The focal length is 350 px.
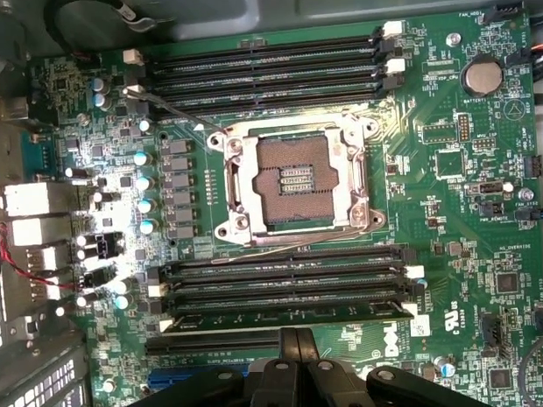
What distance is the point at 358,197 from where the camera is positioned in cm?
20.5

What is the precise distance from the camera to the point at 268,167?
208 millimetres

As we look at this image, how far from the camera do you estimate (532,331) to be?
0.20 meters

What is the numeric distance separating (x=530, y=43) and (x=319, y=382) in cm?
22.6

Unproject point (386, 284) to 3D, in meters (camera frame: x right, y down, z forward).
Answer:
(0.068, 0.048, 0.203)

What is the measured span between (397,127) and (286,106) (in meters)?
0.07

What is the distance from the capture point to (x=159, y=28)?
0.665 feet

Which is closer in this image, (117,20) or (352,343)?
(117,20)

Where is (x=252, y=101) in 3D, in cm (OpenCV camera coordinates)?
(-1.1, -6.1, 20.6)

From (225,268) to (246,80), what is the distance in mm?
115

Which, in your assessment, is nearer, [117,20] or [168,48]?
[117,20]

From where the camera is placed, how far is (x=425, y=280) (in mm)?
198

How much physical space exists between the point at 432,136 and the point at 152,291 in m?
0.19

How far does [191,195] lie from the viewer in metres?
0.21

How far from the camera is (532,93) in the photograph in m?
0.20

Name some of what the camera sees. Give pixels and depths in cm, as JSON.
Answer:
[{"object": "socket", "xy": [294, 178], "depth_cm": 20.9}]

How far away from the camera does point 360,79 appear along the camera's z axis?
0.20 meters
